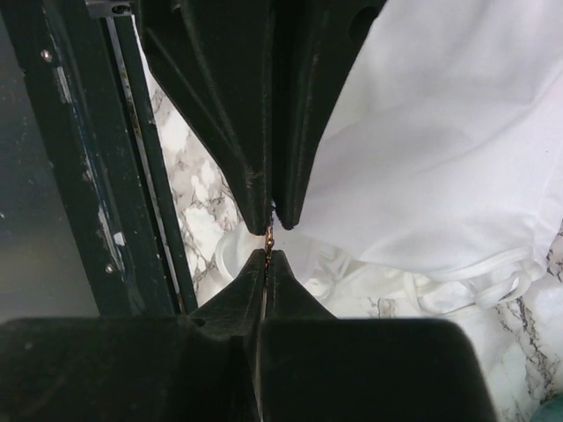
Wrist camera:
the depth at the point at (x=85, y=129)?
0.370 metres
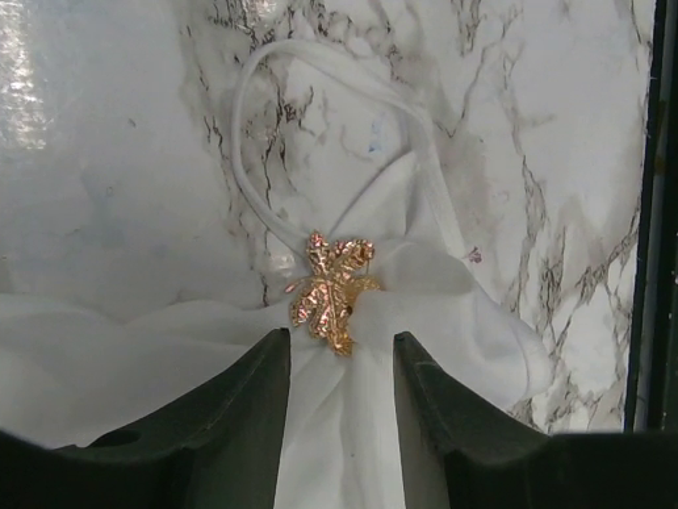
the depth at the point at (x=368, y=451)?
0.182 metres
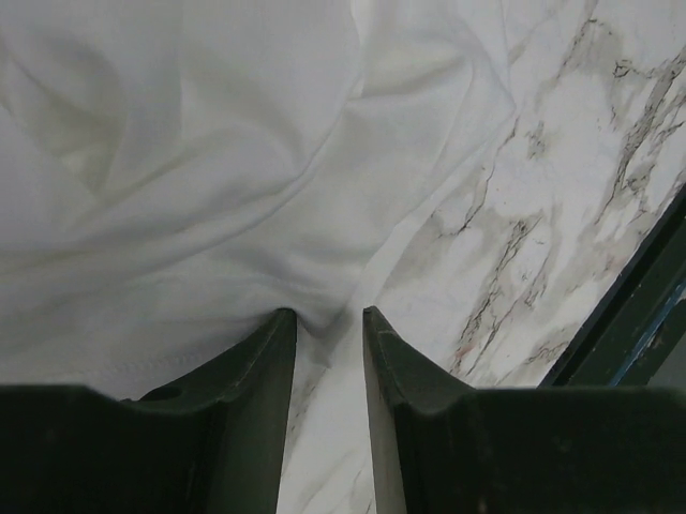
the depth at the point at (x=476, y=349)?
0.221 metres
